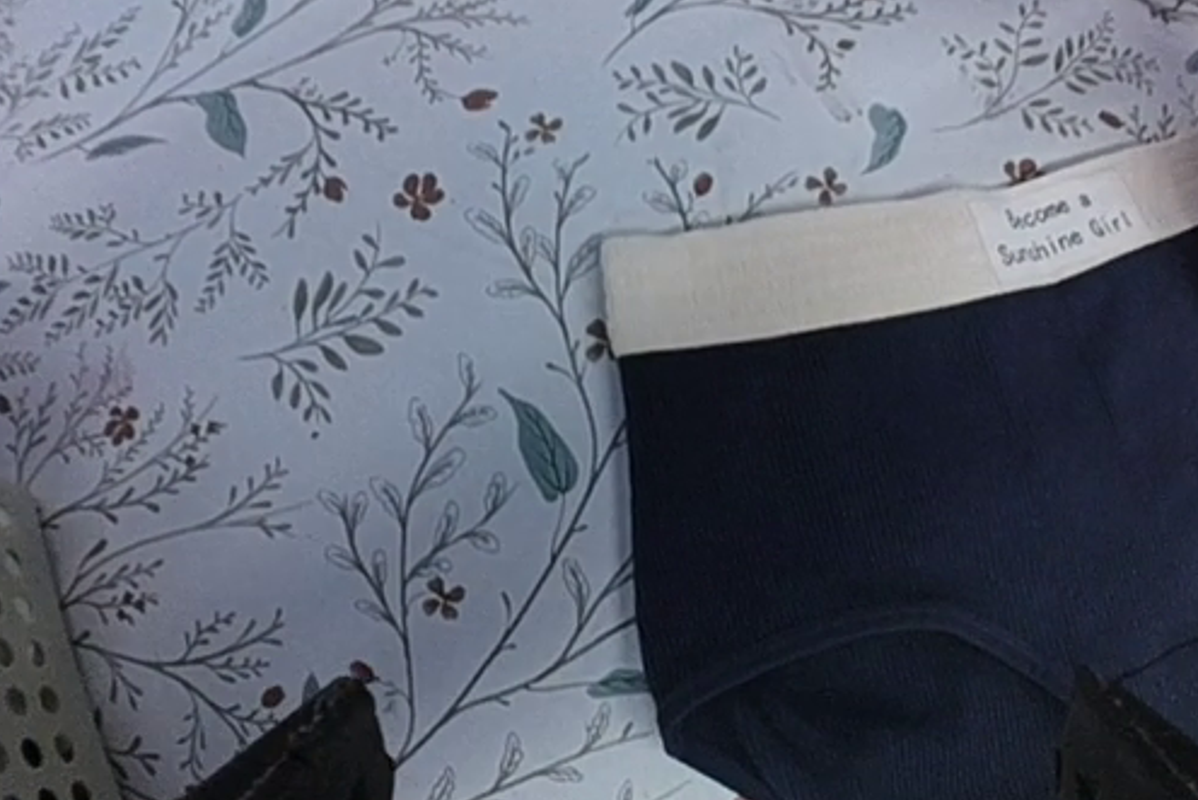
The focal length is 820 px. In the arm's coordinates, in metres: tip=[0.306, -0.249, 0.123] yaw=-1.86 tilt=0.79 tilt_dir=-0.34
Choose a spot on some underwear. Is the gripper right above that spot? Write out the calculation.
Underwear: at (964, 448)
Where the gripper would land: (699, 665)
Error right in the image ≈ 0.075 m
Error up in the image ≈ 0.059 m
Image right, in the arm's axes = (cos(yaw), sin(yaw)) = (cos(-1.86), sin(-1.86)) = (-0.285, -0.958)
Image up, in the arm's axes = (-sin(yaw), cos(yaw)) = (0.958, -0.285)
Move = error right × image right + error up × image up = 0.075 × (-0.285, -0.958) + 0.059 × (0.958, -0.285) = (0.035, -0.089) m
Target = tip + move = (0.306, -0.249) + (0.035, -0.089) = (0.341, -0.338) m
Length of the move = √(0.035² + (-0.089)²) = 0.096 m
Lined up (within 0.02 m)? 0.096 ≥ 0.02, so no
